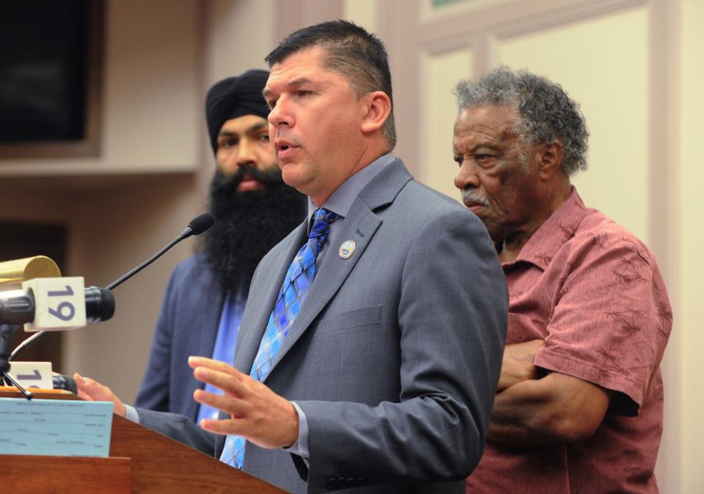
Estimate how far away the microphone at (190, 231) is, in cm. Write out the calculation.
Edges: (11, 352), (213, 216)
Physical size parallel to the image plane ≈ 32.0 cm
Apparent size = √((213 − 11)² + (352 − 216)²) = 244 px
Focal length ≈ 2280 px
Depth = focal length × physical size ÷ apparent size = 2280 × 32.0 ÷ 244 = 299.0 cm
